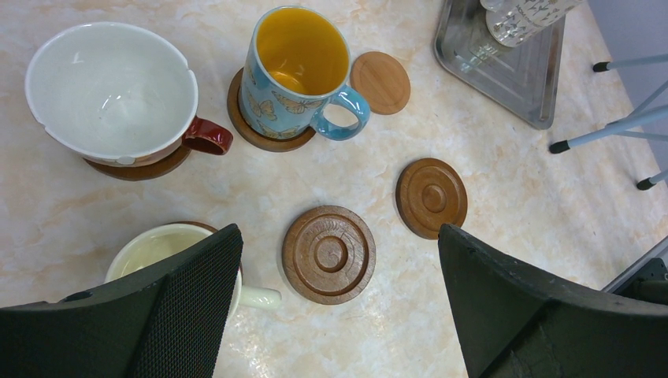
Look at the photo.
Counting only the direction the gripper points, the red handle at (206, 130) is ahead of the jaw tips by 14.0 cm.
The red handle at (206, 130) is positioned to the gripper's left.
